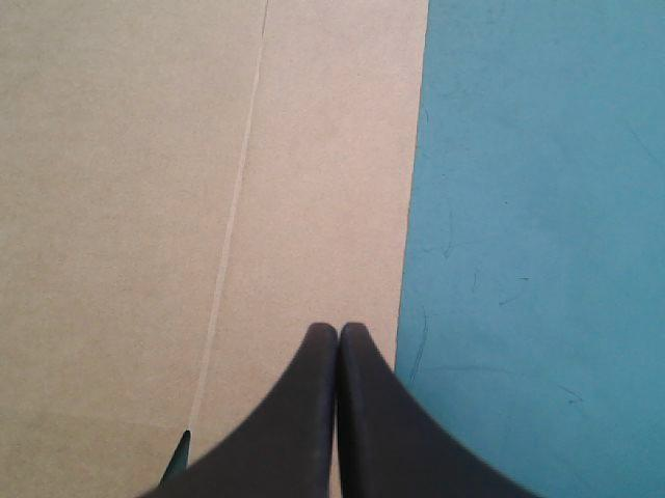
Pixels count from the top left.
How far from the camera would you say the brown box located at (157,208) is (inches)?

approx. 12 inches

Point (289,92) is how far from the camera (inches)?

approx. 12 inches

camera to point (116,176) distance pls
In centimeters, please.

approx. 31 centimeters

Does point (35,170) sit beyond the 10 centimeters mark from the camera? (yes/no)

yes

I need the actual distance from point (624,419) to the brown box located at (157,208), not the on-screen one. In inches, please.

approx. 11 inches

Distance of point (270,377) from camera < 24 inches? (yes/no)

yes

